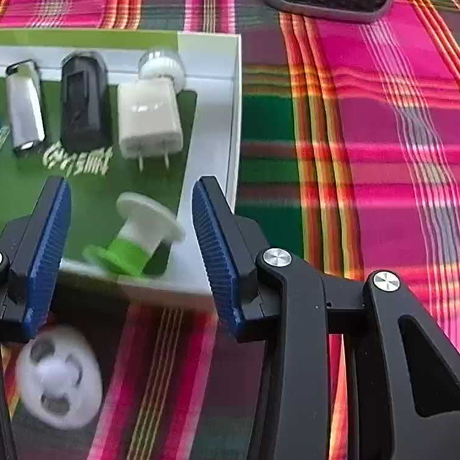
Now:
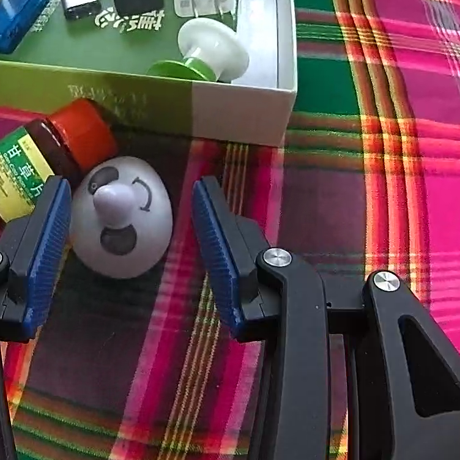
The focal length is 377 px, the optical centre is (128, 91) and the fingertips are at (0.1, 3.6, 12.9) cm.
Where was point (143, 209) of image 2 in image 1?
[74, 385]
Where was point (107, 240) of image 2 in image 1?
[46, 403]
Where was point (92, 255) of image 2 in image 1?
[36, 410]
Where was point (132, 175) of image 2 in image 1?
[66, 350]
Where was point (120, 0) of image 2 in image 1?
[66, 141]
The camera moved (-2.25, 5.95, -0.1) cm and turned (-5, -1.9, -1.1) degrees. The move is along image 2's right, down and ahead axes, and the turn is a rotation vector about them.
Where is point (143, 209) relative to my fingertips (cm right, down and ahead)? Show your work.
Same point in image 1: (74, 385)
Lens distortion: too large to triangulate
Estimated depth ~ 11.7 cm
Right of the camera = (x - centre x) * depth / focal length = (143 - 128) * 11.7 / 377 = 0.5 cm
Down from the camera = (y - centre y) * depth / focal length = (209 - 91) * 11.7 / 377 = 3.7 cm
From the fingertips = (right, down, depth) - fingertips = (0.5, 3.7, 11.7) - (0.1, 3.6, 12.9) = (0.4, 0.1, -1.2) cm
If I closed now, would that point be between the fingertips? yes
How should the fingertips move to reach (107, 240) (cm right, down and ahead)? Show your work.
Same point in image 1: (46, 403)
Lens distortion: too large to triangulate
Estimated depth ~ 11.6 cm
Right of the camera ~ -0.7 cm
Down from the camera ~ 4.8 cm
From the fingertips = (right, down, depth) - fingertips = (-0.7, 4.8, 11.6) - (0.1, 3.6, 12.9) = (-0.8, 1.2, -1.3) cm
If I closed now, would that point be between the fingertips? yes
